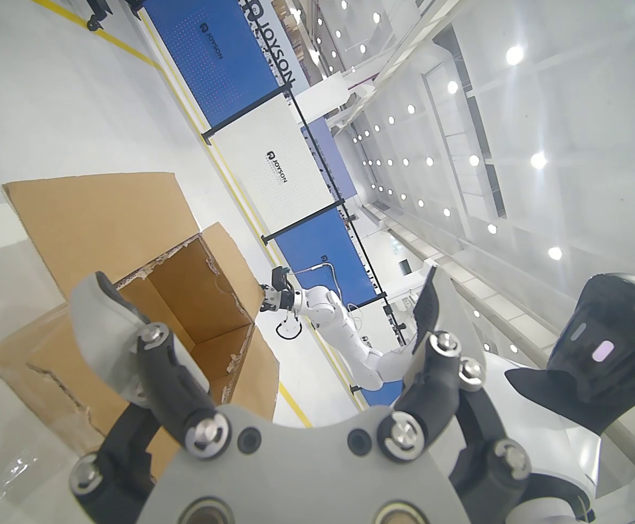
From the lens, the surface at 331,193 is about 311 cm away.
Comparing the surface at 563,145 with the surface at 249,97, the object at greater depth is the surface at 563,145.
The distance from the camera to the surface at 234,112 is 275 cm.
The nearer to the camera, of the surface at 521,269 and the surface at 544,168, is the surface at 544,168.
